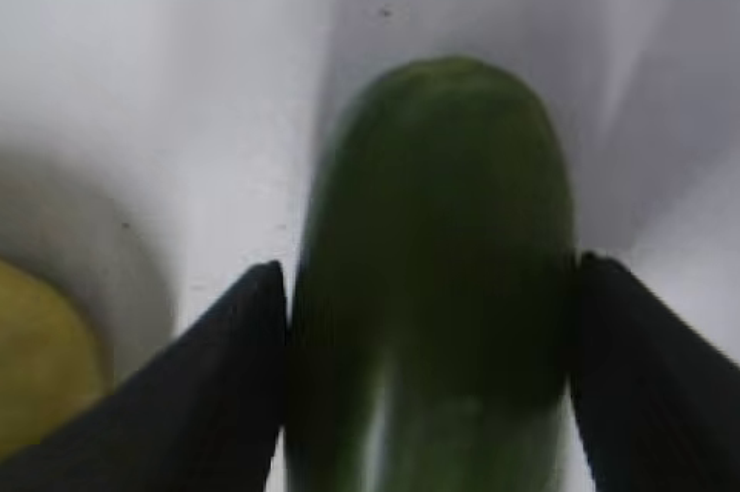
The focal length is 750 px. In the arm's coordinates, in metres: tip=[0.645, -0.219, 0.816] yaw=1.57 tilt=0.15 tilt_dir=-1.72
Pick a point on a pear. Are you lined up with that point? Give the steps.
Pear: at (3, 360)
Spot straight below the gripper: (430, 304)
Offset right in the image ≈ -0.064 m
Offset up in the image ≈ -0.006 m
Image right, in the arm's axes = (cos(yaw), sin(yaw)) = (cos(1.57), sin(1.57)) = (0.001, 1.000)
Image up, in the arm's axes = (-sin(yaw), cos(yaw)) = (-1.000, 0.001)
Move = offset right · image right + offset up · image up = -0.064 · (0.001, 1.000) + (-0.006) · (-1.000, 0.001) = (0.006, -0.064) m
Goal = tip + move = (0.645, -0.219) + (0.006, -0.064) = (0.651, -0.283) m
Distance to move = √(0.006² + (-0.064)²) = 0.064 m
Lined up (within 0.02 m)? 0.064 ≥ 0.02, so no
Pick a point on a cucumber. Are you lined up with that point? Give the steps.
Cucumber: at (434, 145)
Spot straight below the gripper: (430, 304)
Offset right in the image ≈ 0.001 m
Offset up in the image ≈ 0.029 m
Image right, in the arm's axes = (cos(yaw), sin(yaw)) = (cos(1.57), sin(1.57)) = (0.001, 1.000)
Image up, in the arm's axes = (-sin(yaw), cos(yaw)) = (-1.000, 0.001)
Move = offset right · image right + offset up · image up = 0.001 · (0.001, 1.000) + 0.029 · (-1.000, 0.001) = (-0.029, 0.001) m
Goal = tip + move = (0.645, -0.219) + (-0.029, 0.001) = (0.616, -0.218) m
Distance to move = √((-0.029)² + 0.001²) = 0.029 m
Lined up (within 0.02 m)? 0.029 ≥ 0.02, so no
